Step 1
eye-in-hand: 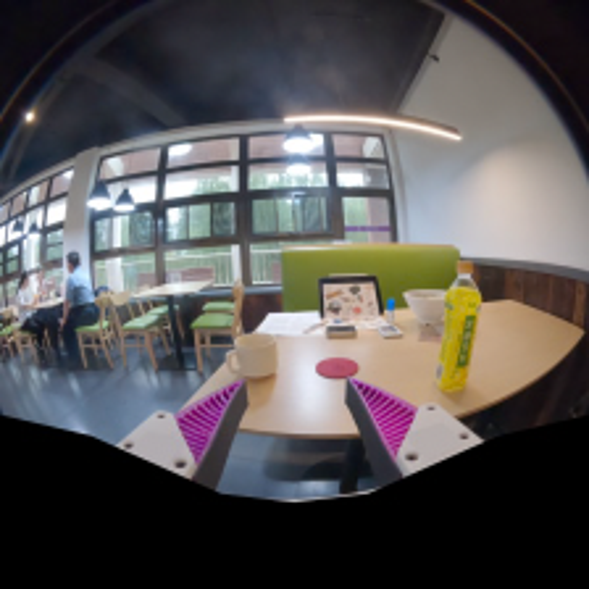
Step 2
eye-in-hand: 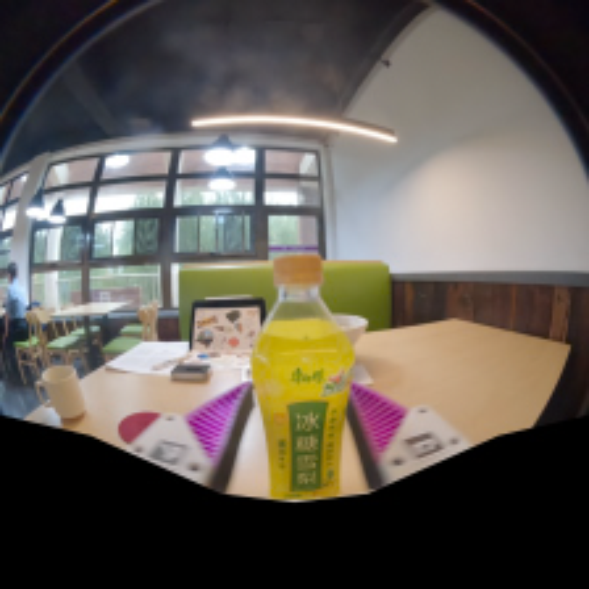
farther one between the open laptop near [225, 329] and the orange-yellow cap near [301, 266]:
The open laptop
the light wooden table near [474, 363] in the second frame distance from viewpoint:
40.0 centimetres
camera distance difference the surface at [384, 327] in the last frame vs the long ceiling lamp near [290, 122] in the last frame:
43.9 centimetres
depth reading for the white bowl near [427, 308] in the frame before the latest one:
65.7 centimetres
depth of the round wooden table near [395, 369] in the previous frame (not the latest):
44.2 centimetres
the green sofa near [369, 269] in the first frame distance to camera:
148.8 centimetres
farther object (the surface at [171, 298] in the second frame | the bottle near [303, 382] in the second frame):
The surface at [171, 298] in the second frame
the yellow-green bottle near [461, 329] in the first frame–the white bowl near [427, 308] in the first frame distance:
39.2 centimetres
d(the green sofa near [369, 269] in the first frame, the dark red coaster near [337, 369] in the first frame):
114.3 centimetres
